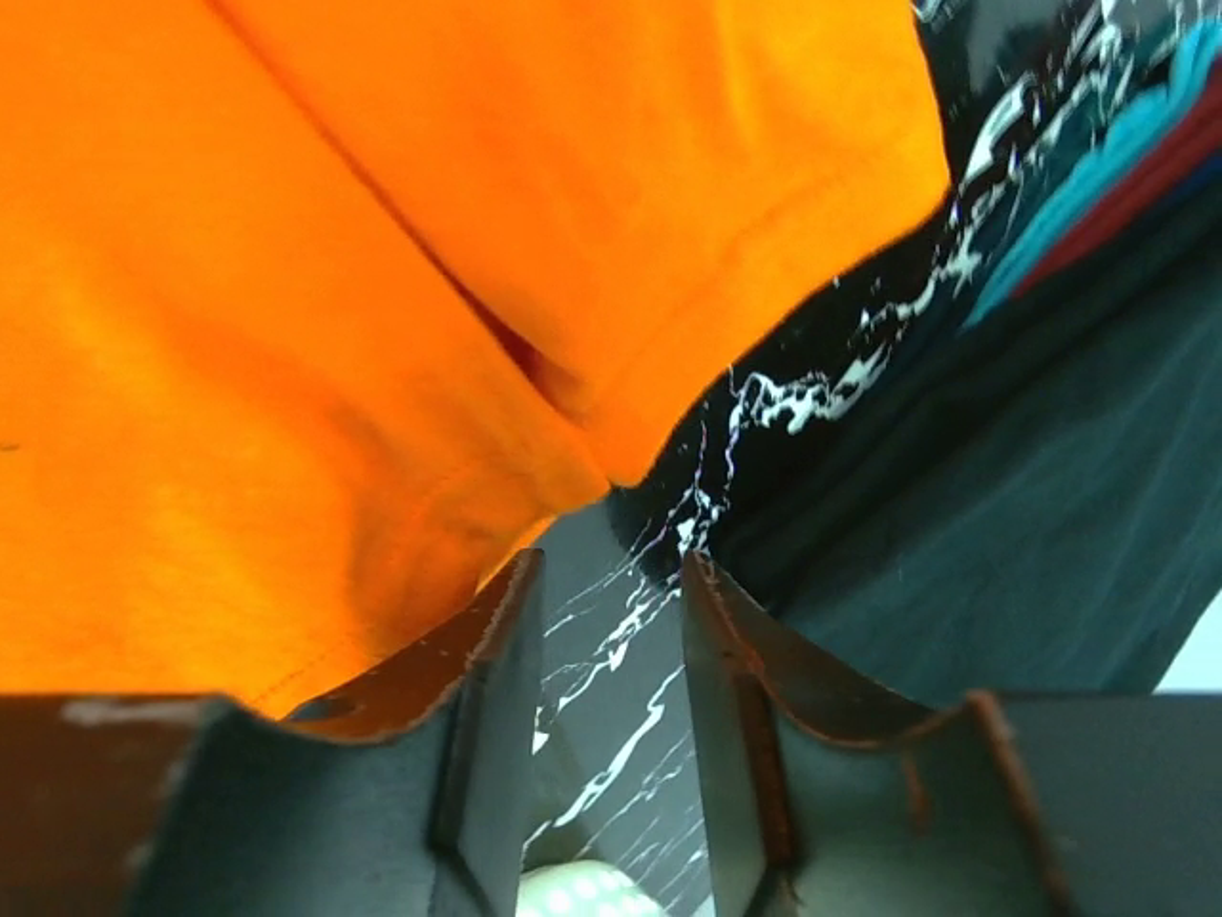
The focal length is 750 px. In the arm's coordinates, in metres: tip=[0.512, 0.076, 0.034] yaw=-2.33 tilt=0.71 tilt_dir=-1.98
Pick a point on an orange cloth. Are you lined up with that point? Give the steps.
Orange cloth: pixel (371, 277)
Spot straight below the gripper: (549, 512)
Gap right in the picture ≈ -0.028 m
Gap up in the picture ≈ 0.060 m
Picture right, in the arm's axes = (cos(yaw), sin(yaw)) = (cos(-2.33), sin(-2.33)) = (-0.688, -0.725)
Picture up, in the arm's axes = (-sin(yaw), cos(yaw)) = (0.725, -0.688)
Move = gap right × picture right + gap up × picture up = -0.028 × (-0.688, -0.725) + 0.060 × (0.725, -0.688) = (0.063, -0.021) m
Target = tip + move = (0.512, 0.076) + (0.063, -0.021) = (0.575, 0.055) m
Distance to move = √(0.063² + (-0.021)²) = 0.066 m
Lined up (within 0.02 m)? 0.066 ≥ 0.02, so no
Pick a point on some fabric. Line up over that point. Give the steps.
Fabric: pixel (1156, 109)
Spot straight below the gripper: (549, 512)
Gap right in the picture ≈ 0.219 m
Gap up in the picture ≈ 0.054 m
Picture right, in the arm's axes = (cos(yaw), sin(yaw)) = (cos(-2.33), sin(-2.33)) = (-0.688, -0.725)
Picture up, in the arm's axes = (-sin(yaw), cos(yaw)) = (0.725, -0.688)
Move = gap right × picture right + gap up × picture up = 0.219 × (-0.688, -0.725) + 0.054 × (0.725, -0.688) = (-0.112, -0.196) m
Target = tip + move = (0.512, 0.076) + (-0.112, -0.196) = (0.400, -0.120) m
Distance to move = √((-0.112)² + (-0.196)²) = 0.226 m
Lined up before the move (within 0.02 m)? 0.226 ≥ 0.02, so no
